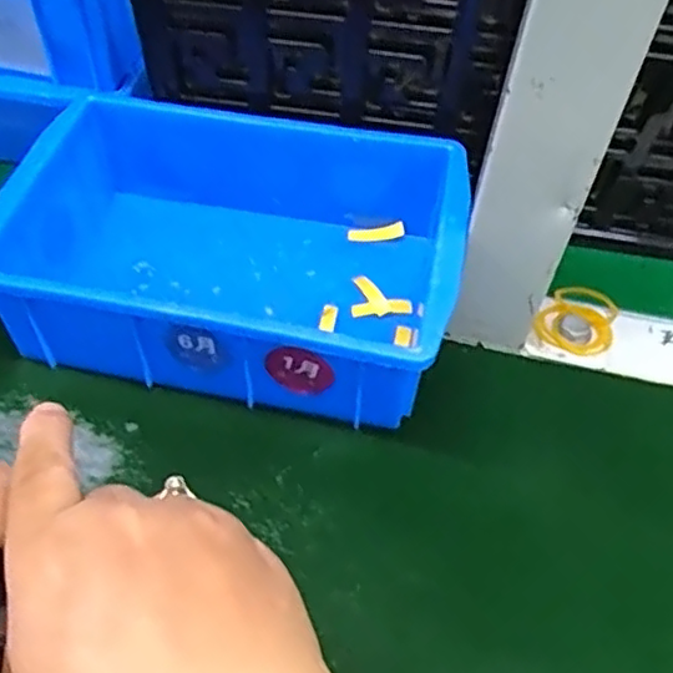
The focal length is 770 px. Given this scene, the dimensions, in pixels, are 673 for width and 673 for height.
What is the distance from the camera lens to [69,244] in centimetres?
36.5

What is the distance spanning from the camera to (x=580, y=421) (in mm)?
361

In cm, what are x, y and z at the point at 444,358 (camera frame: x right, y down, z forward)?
(5.2, 1.1, 37.3)

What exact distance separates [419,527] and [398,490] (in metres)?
0.018

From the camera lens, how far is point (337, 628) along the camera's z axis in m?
0.286

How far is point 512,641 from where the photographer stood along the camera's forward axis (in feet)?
0.955

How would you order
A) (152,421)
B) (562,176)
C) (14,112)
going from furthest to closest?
(14,112), (152,421), (562,176)

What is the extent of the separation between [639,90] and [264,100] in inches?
6.74

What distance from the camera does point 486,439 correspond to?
353 millimetres

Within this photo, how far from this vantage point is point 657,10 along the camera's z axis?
0.791ft

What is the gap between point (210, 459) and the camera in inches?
12.69

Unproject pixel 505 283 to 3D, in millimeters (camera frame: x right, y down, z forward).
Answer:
(74, -23, 343)

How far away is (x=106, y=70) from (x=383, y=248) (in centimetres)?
16.8

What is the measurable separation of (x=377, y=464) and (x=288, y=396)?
48 mm

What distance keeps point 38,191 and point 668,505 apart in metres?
0.312

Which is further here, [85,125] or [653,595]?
[85,125]

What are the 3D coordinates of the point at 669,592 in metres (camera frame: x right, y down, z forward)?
(0.131, 0.101, 0.311)

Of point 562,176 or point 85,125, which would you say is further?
point 85,125

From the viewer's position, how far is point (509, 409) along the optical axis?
364 millimetres

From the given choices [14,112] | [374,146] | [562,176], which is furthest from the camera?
[14,112]

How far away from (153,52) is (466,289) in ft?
0.612

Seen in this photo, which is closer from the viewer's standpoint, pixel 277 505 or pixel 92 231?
pixel 277 505

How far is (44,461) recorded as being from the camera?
21.4 cm
